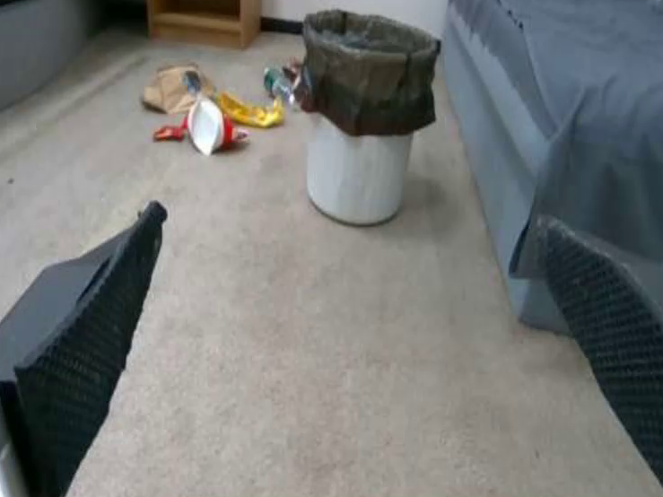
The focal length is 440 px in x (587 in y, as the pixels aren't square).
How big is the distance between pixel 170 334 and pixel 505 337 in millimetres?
498

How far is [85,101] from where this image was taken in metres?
1.159

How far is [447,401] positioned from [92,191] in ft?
2.379

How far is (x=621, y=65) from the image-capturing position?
0.612 m

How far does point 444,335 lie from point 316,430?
0.242m

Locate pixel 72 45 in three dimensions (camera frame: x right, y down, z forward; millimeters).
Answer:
(-866, -508, 1394)

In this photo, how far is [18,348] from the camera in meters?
0.074

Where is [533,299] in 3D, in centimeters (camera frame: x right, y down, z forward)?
(30.9, 5.8, 67.7)

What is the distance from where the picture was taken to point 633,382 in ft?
0.294

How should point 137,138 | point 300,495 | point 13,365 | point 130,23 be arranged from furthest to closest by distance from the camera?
point 130,23
point 137,138
point 300,495
point 13,365

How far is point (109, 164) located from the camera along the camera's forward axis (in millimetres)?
930

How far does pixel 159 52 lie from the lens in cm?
154.9

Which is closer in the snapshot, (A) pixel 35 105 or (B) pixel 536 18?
(B) pixel 536 18

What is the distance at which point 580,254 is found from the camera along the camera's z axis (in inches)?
4.05

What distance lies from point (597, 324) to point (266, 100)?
4.249 feet

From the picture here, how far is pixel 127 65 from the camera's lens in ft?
4.641

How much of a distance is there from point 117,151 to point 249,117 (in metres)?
0.340

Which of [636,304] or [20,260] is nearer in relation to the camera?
[636,304]

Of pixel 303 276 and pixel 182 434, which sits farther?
pixel 303 276

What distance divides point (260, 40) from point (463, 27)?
0.911m

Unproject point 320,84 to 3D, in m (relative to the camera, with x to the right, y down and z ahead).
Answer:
(-0.021, -0.216, 0.759)

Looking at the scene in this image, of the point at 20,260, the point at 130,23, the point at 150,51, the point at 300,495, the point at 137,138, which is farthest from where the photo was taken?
the point at 130,23

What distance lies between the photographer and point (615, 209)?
0.540 meters
